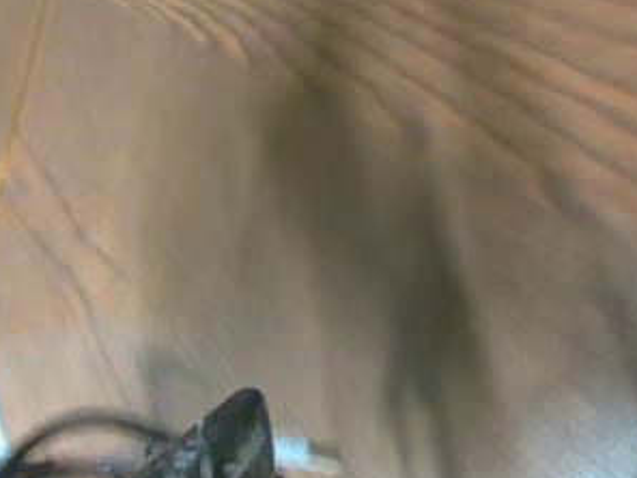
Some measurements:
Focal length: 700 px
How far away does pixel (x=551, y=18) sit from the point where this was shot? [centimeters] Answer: 24.1 centimetres
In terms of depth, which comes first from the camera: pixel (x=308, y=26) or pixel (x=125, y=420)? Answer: pixel (x=308, y=26)
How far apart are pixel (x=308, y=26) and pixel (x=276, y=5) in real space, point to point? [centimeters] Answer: 4.2 centimetres
